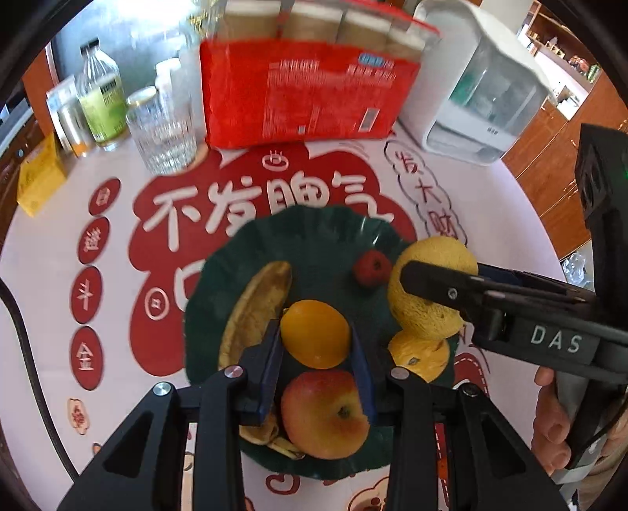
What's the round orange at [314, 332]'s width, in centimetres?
The round orange at [314, 332] is approximately 3.6 centimetres in width.

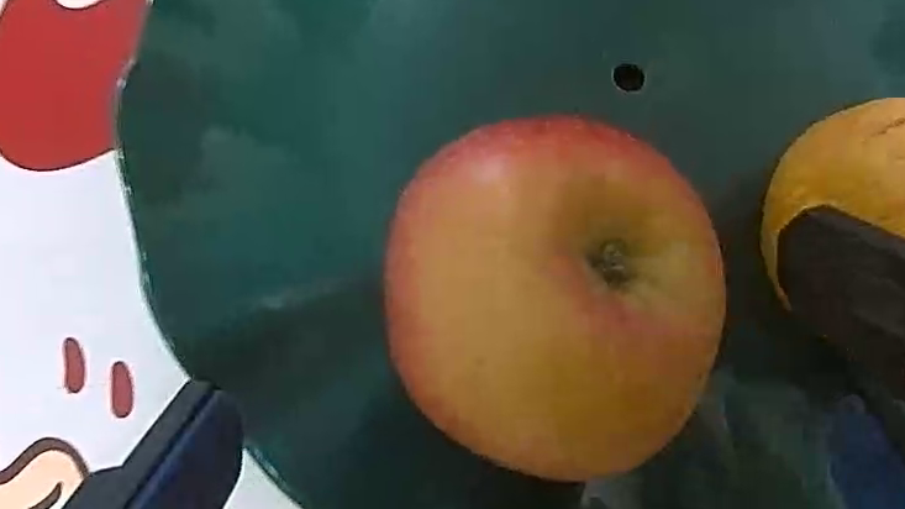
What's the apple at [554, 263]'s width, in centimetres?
The apple at [554, 263] is approximately 5.8 centimetres in width.

